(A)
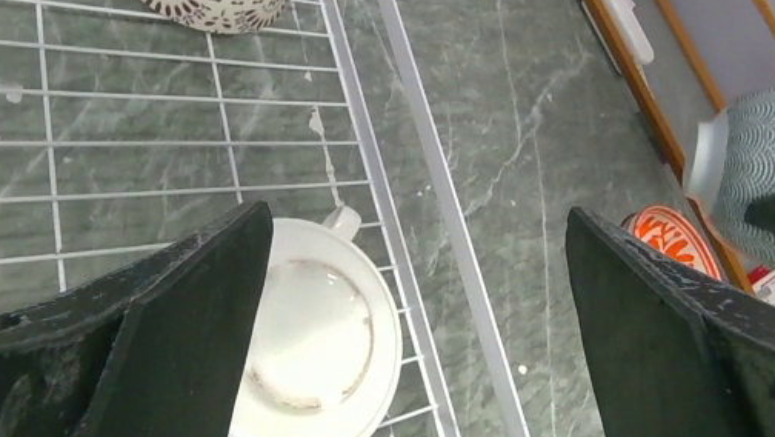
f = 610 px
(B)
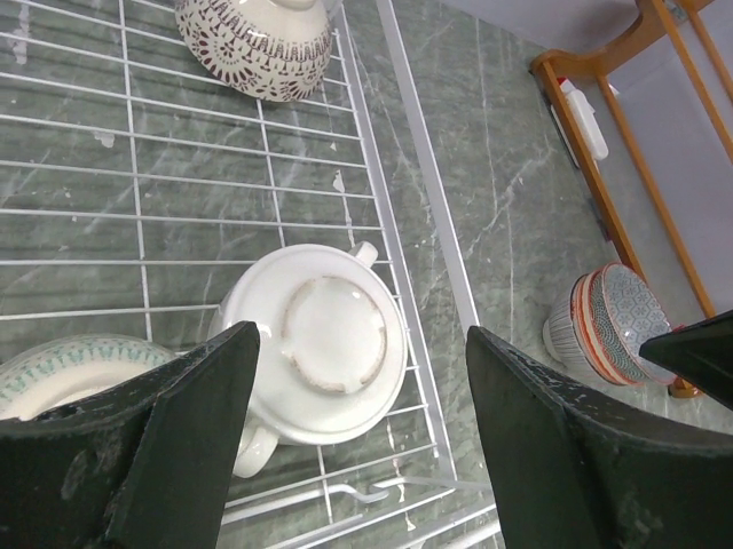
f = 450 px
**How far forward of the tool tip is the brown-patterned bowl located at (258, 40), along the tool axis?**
around 8.6 inches

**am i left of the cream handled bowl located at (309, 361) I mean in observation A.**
no

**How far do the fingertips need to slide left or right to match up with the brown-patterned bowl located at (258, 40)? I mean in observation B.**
2.9 inches to the left

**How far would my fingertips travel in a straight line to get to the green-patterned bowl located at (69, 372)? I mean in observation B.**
around 4.7 inches

